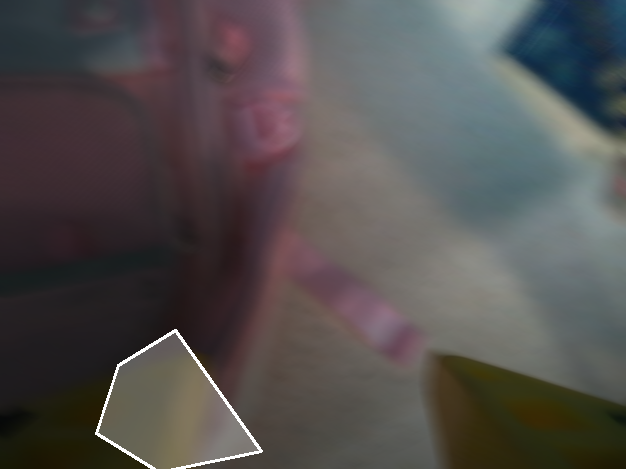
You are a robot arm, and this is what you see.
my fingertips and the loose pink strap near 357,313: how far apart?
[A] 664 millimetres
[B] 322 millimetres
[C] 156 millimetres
[C] 156 millimetres
